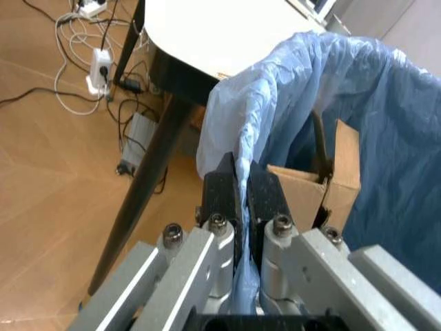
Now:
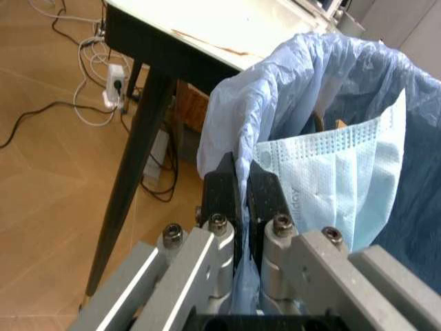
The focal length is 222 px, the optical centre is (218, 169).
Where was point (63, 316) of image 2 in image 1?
[64, 315]
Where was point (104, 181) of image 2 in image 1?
[94, 174]
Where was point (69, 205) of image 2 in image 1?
[60, 201]
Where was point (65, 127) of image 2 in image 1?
[48, 117]
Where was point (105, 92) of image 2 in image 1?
[88, 77]
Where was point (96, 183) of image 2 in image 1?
[86, 176]
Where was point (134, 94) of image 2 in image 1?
[121, 80]
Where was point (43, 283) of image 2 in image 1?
[40, 284]
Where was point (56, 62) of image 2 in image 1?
[30, 41]
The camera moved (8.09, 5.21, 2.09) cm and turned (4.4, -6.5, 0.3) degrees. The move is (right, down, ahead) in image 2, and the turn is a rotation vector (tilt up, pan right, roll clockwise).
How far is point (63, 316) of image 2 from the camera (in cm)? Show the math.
Same point in image 1: (64, 315)
Lens distortion: small, but non-square pixels can throw off triangulation
Estimated depth ≈ 66.7 cm
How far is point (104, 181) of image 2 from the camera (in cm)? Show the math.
Same point in image 1: (94, 174)
Lens distortion: small
Corrected for the turn = (94, 174) rotated by (-4.4, 6.5, -0.3) degrees = (125, 191)
Shift in x = 125 - 104 = 21 px
Pixels from centre = 125 - 218 = -93 px
Depth = (focal length × move right - pixels from centre × move ahead) / shift = (222 × 8.09 - (-93) × 2.09) / 21 = (1795.98 - (-194.37)) / 21 = 1990.35 / 21 = 94.8 cm
